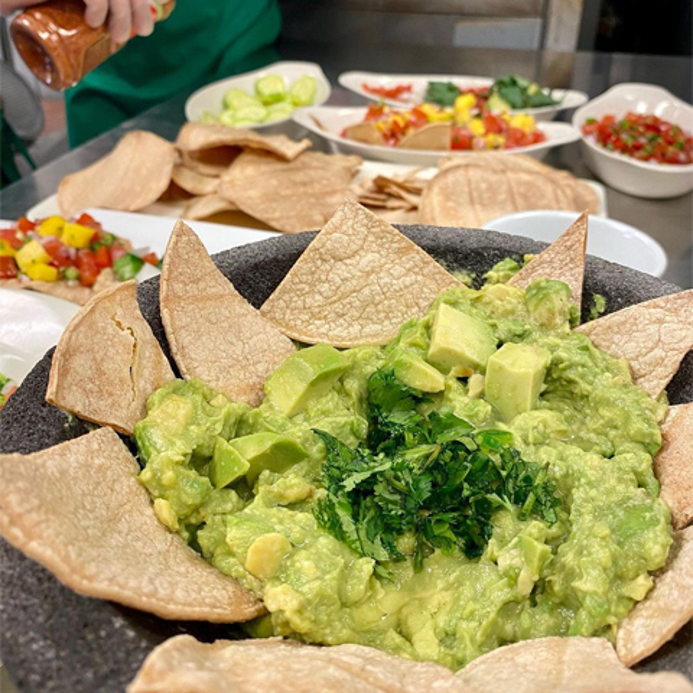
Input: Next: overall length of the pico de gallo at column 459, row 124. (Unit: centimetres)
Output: About 14.9 centimetres.
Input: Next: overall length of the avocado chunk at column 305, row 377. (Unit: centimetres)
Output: About 3.2 centimetres.
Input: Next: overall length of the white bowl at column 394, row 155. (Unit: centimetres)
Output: About 22.0 centimetres.
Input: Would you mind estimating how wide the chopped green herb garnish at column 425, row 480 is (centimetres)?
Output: Around 8.2 centimetres across.
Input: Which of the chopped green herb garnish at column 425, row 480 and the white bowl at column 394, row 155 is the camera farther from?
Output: The white bowl is deeper.
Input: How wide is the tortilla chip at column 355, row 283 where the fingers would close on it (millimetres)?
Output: About 76 millimetres, judging by the image.
